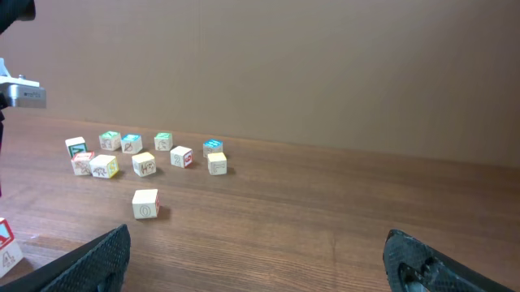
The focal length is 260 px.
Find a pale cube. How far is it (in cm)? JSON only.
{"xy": [145, 202], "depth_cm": 35.9}
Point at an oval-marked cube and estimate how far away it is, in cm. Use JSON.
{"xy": [103, 165], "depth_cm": 44.6}
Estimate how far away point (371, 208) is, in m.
0.420
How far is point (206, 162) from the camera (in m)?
0.526
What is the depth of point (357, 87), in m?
0.563
